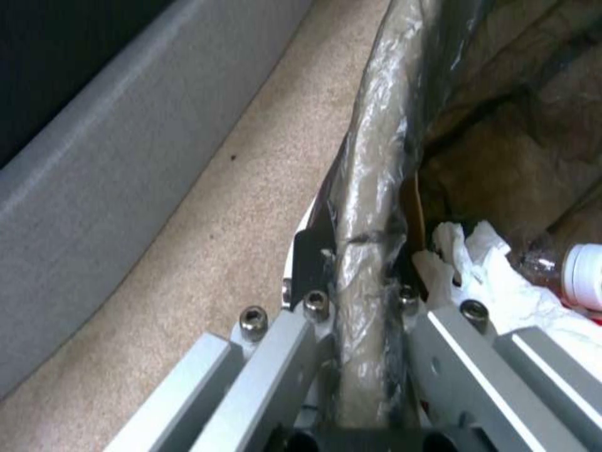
Where in the image do you see the white cap, and how far from the camera (in centimetres)?
(580,274), 20.0 cm
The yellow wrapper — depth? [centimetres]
I'd need a view that shows the yellow wrapper, and this one doesn't.
Distance from the spot at pixel (176,341) to the spot at pixel (117,77)? [centimetres]
approx. 24.8 cm
Figure out whether the spot at pixel (217,129) or the spot at pixel (65,116) is nearer the camera.
the spot at pixel (65,116)
